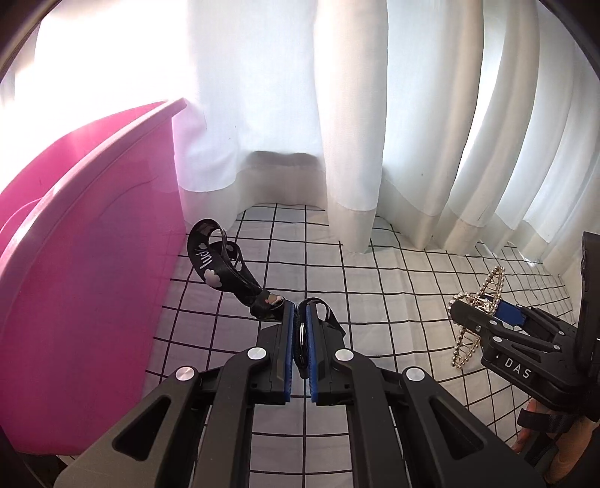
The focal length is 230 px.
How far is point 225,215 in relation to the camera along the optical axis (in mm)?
305

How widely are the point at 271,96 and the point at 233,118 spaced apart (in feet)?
0.220

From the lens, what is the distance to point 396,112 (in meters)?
0.252

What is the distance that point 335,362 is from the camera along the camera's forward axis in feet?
0.233

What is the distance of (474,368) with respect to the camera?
0.194 metres

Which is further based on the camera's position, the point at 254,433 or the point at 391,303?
the point at 391,303

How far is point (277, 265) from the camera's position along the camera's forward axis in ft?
0.923

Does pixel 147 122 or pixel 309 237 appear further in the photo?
pixel 309 237

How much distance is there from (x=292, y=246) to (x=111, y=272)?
0.730 feet

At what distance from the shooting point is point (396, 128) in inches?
10.50

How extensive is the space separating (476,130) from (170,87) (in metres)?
0.390

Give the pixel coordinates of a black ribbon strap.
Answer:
[221,262]

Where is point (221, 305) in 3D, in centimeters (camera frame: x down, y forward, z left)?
(6.1, 23.7, 8.6)

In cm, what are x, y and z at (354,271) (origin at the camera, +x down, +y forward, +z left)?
(2.7, 28.5, -6.9)

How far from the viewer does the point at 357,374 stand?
0.208 feet

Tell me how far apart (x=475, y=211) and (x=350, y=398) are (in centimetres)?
32.5

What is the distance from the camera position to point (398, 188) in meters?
0.308

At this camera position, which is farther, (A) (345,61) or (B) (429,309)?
(B) (429,309)

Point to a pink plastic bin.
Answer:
[86,240]
